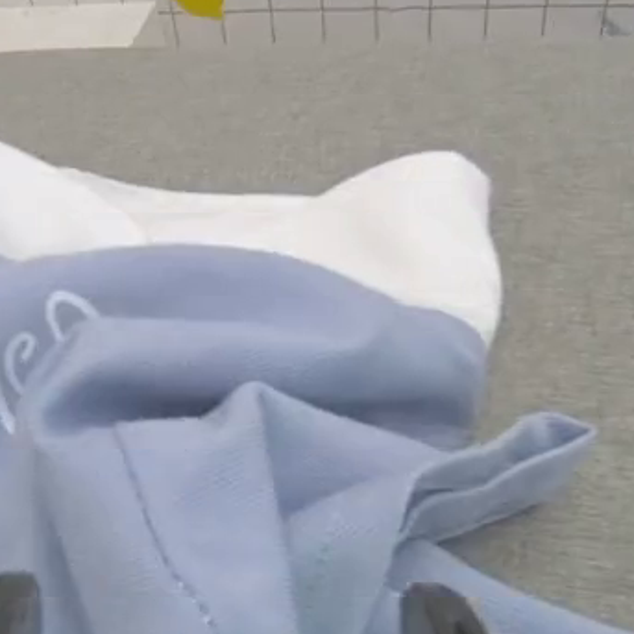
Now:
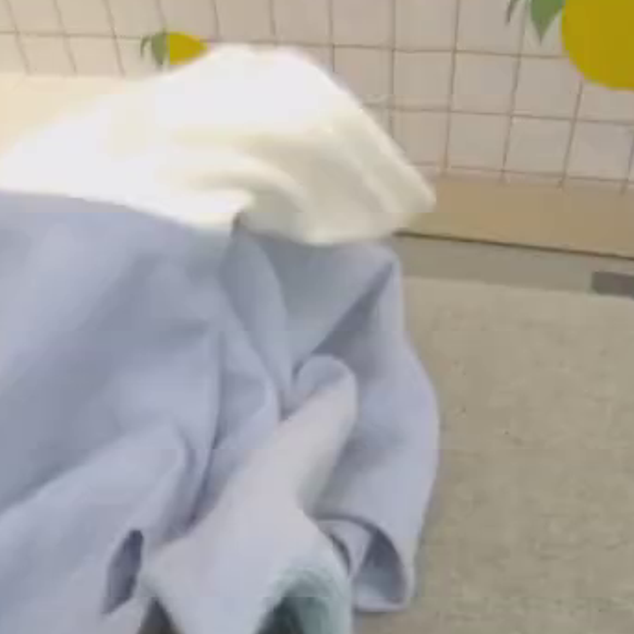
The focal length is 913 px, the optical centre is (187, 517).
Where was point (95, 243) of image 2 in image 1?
out of view
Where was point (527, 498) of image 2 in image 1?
[555, 140]
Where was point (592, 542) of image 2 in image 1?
[612, 160]
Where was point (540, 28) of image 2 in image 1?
out of view
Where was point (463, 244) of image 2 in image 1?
hidden
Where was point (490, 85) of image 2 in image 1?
out of view
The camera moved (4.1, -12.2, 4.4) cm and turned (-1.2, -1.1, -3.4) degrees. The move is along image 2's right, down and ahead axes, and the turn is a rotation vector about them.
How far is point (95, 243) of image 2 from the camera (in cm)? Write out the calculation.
In image 1: out of view, so can't triangulate
Estimated depth: about 17.7 cm
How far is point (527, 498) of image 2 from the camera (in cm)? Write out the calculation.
In image 1: (555, 140)
Lens distortion: small
Corrected for the turn = (555, 140) rotated by (1.2, 1.1, 3.4) degrees = (602, 138)
Shift in y = 138 - 498 = -360 px
Pixels from centre = 138 - 517 = -379 px
Depth = (focal length * move down - pixels from centre * move ahead) / shift = (913 * (-12.2) - (-379) * 4.4) / (-360) = (-11138.6 - (-1667.6)) / (-360) = -9471 / (-360) = 26.3 cm
